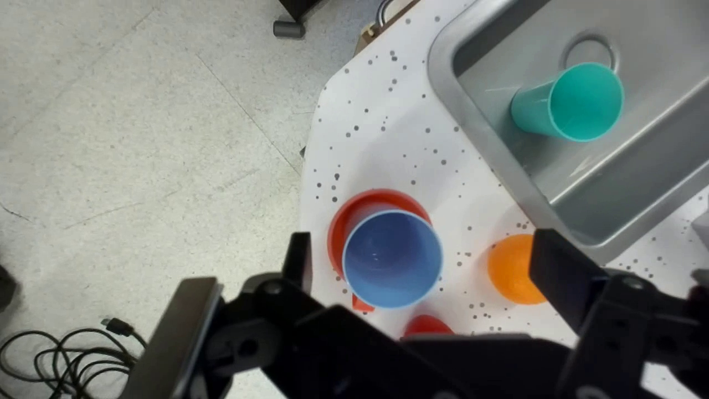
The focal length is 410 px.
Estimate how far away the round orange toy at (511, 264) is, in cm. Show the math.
True size ≈ 4.0 cm
Edge pixels: (506, 237), (520, 303)
Size in the image = √((520 − 506)² + (303 − 237)²) = 67 px
Depth = focal length × true size ÷ size in the image = 410 × 4.0 ÷ 67 = 24.5 cm
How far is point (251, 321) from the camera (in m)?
0.111
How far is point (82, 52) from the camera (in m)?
0.749
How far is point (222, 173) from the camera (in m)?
0.793
